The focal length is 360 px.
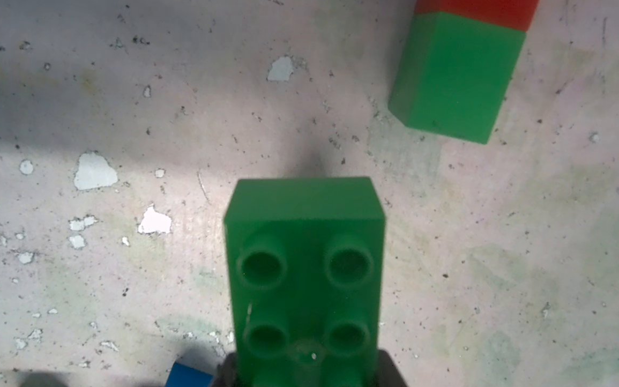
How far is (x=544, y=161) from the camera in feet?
0.572

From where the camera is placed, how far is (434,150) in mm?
172

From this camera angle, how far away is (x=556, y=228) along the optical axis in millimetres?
187

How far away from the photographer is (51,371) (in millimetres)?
217

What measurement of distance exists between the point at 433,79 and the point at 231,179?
0.329 feet

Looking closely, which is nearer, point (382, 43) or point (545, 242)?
point (382, 43)

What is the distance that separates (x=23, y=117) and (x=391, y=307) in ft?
0.668

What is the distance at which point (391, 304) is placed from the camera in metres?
0.203

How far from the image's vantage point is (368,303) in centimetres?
7.9

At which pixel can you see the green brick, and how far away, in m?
(305, 273), 0.075 m

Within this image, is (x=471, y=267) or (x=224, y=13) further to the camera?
(x=471, y=267)

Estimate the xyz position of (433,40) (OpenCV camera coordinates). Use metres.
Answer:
(0.044, -0.050, 0.125)

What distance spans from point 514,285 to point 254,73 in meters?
0.168

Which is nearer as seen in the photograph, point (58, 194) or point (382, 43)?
point (382, 43)

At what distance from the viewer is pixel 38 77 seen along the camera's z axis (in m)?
0.157

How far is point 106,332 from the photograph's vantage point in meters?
0.207

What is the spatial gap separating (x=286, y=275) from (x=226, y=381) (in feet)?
0.094

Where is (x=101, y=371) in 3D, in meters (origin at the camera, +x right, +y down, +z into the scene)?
(-0.122, 0.096, 0.217)
